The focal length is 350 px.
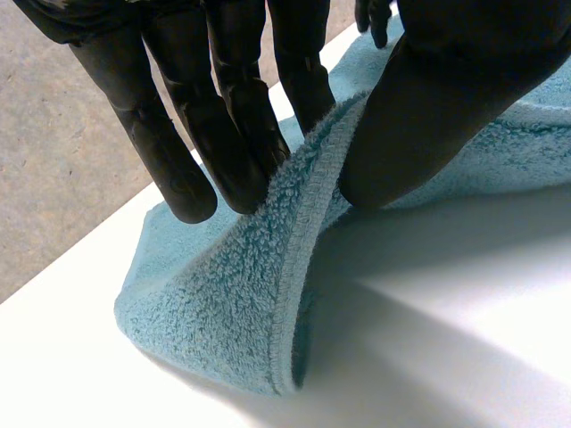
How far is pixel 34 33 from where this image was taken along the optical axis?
549mm

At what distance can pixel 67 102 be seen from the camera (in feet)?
1.921

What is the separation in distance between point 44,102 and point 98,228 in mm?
225

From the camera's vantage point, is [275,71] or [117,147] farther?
[275,71]

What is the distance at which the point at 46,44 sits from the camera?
0.559 meters

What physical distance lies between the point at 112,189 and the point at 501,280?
0.634 meters

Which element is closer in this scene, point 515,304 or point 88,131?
point 515,304

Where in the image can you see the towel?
[223,304]

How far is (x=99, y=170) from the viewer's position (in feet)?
2.062

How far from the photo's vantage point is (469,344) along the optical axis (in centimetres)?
18.8

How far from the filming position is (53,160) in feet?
1.931

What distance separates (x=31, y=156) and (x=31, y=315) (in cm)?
26.2

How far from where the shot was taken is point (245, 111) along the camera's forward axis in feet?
0.461

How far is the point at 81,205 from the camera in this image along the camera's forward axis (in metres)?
0.622

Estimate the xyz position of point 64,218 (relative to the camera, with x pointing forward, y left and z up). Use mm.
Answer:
(611, 390, -2)

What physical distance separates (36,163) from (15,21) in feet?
0.706

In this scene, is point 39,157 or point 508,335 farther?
point 39,157

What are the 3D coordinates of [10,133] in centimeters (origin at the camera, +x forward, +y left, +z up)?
(55.2, 43.9, 13.3)
